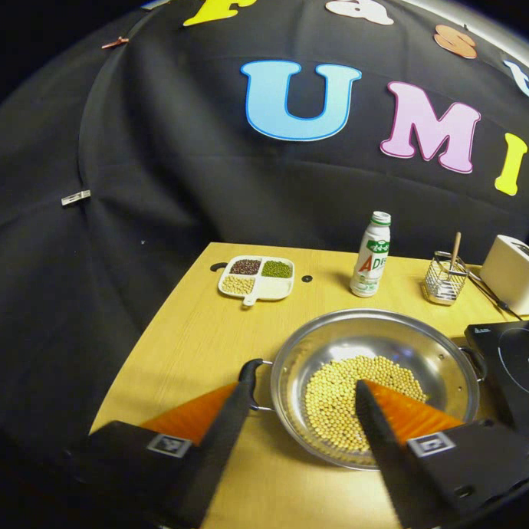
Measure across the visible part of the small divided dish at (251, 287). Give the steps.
True size ~ 16.2 cm
Edge pixels: (218, 280), (293, 280)
Size in the image = 293 - 218 = 75 px
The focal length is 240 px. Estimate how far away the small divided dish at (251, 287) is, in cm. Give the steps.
Depth = focal length * true size / size in the image = 240 * 16.2 / 75 = 51.8 cm
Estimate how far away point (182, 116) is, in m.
0.481
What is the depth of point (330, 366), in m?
0.344
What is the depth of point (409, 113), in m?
0.522
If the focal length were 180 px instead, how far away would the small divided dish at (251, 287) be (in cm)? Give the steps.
Depth = focal length * true size / size in the image = 180 * 16.2 / 75 = 38.9 cm
